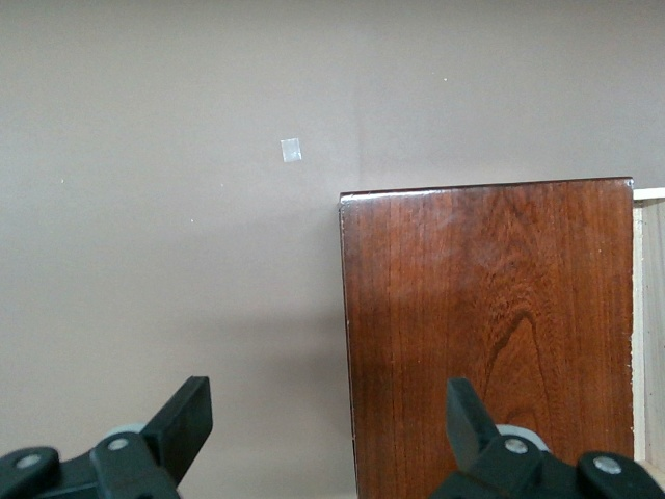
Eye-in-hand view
Relative to the camera, the surface at (113, 245) sits at a depth of 54.9 cm.
The surface at (462, 136) has a depth from the camera of 54.6 cm.
From where the picture was taken, the surface at (431, 109) is about 54.3 cm away.
The camera depth at the surface at (331, 213) is 55.0 cm.
From the viewpoint of this photo, the surface at (498, 317) is 35.7 cm away.
By my estimate, the surface at (358, 208) is 34.8 cm from the camera.
